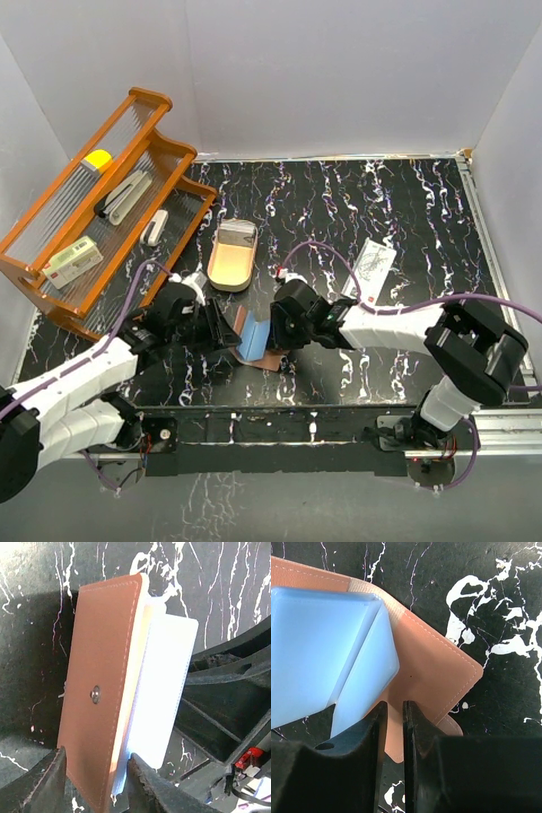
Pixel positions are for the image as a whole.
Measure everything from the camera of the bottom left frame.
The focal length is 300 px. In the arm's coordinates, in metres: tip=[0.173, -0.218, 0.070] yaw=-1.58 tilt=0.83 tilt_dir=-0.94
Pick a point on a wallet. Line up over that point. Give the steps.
Wallet: pixel (101, 678)
Going straight down, the gripper lands at: (95, 757)
Error right in the picture ≈ 0.013 m
Error up in the picture ≈ 0.036 m
Picture right, in the arm's axes = (cos(yaw), sin(yaw)) = (cos(-1.58), sin(-1.58)) = (-0.009, -1.000)
Picture up, in the arm's axes = (-sin(yaw), cos(yaw)) = (1.000, -0.009)
Move = error right × picture right + error up × picture up = 0.013 × (-0.009, -1.000) + 0.036 × (1.000, -0.009) = (0.036, -0.013) m
New position = tip + move = (0.173, -0.218) + (0.036, -0.013) = (0.209, -0.231) m
Length of the move = √(0.036² + (-0.013)²) = 0.038 m
Lined up to begin with (within 0.02 m)? 0.038 ≥ 0.02, so no
